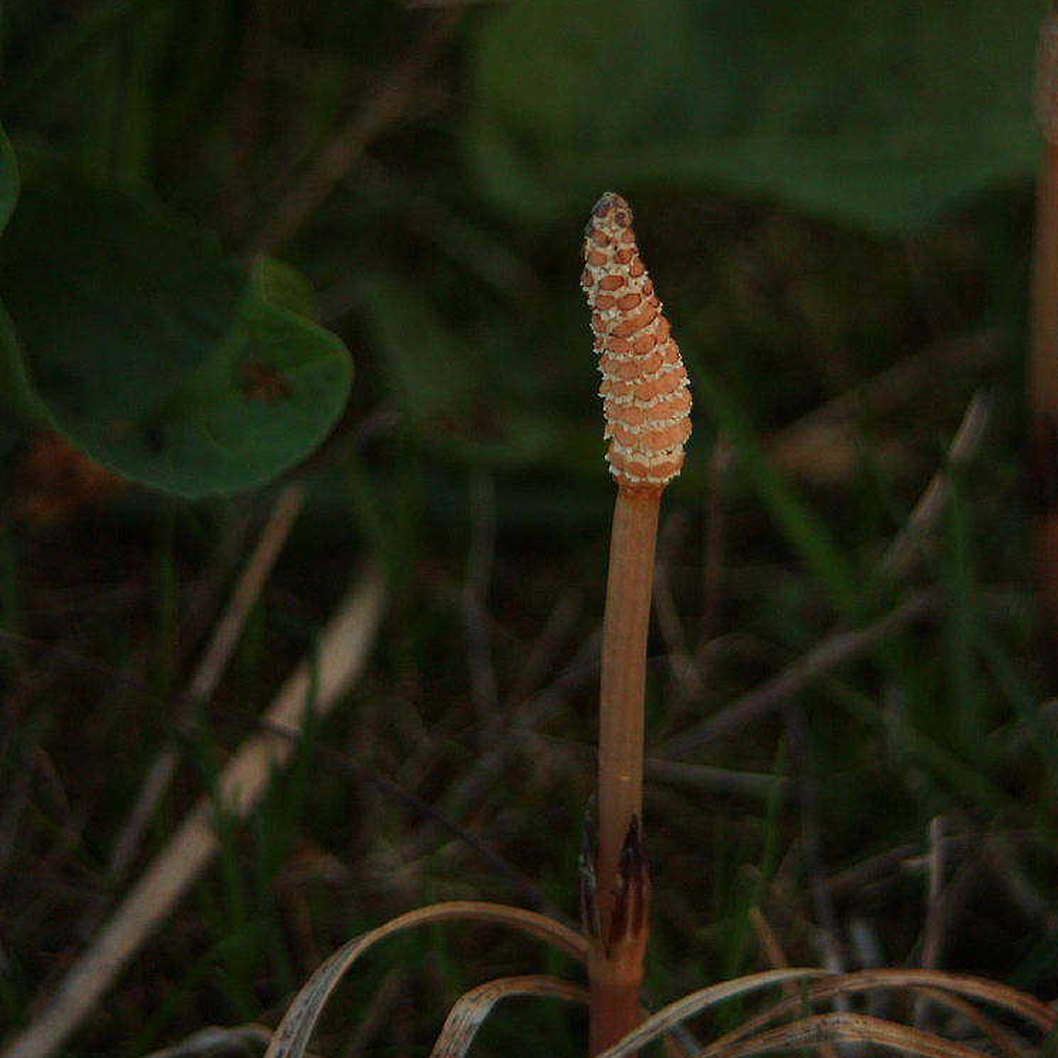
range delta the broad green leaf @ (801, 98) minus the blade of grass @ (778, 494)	6 centimeters
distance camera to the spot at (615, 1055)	24 centimeters
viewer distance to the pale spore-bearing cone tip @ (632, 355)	21 centimeters
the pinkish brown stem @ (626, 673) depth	23 centimeters
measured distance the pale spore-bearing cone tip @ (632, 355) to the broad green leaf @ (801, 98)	16 centimeters
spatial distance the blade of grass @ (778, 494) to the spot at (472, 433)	6 centimeters
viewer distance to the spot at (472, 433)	34 centimeters
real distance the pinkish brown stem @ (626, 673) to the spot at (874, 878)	9 centimeters
